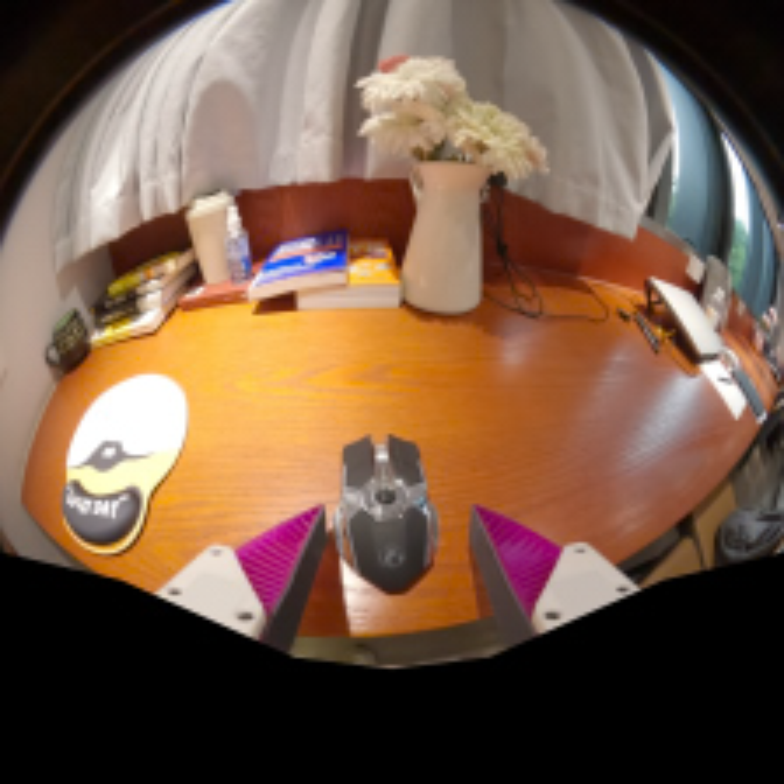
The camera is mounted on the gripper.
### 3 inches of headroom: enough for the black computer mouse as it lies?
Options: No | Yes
Yes

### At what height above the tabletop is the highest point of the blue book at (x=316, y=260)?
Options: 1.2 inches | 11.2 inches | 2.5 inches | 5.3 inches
2.5 inches

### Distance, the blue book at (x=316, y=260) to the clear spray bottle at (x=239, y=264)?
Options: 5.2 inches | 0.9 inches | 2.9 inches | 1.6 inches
5.2 inches

